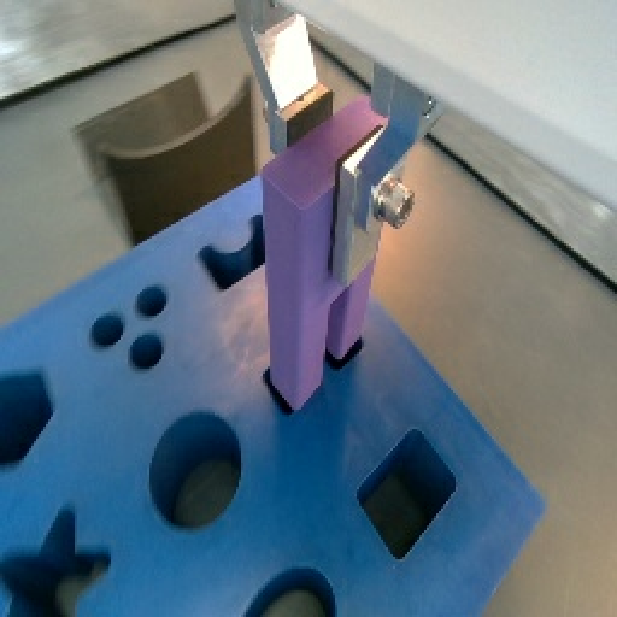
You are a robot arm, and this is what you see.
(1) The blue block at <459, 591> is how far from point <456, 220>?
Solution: 24.2 centimetres
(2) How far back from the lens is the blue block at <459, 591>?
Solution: 15.5 centimetres
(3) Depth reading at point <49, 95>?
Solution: 40.4 centimetres
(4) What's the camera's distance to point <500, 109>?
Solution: 6.2 centimetres
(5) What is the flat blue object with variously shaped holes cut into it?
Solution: It is a shape-sorting board, or peg board, with cutouts for different pieces.
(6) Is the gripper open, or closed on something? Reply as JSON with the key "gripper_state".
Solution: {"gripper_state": "closed"}
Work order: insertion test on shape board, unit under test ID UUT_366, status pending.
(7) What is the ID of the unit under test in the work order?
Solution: The unit under test ID is UUT_366.
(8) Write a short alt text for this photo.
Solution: Gripper fitting a purple piece into a blue board
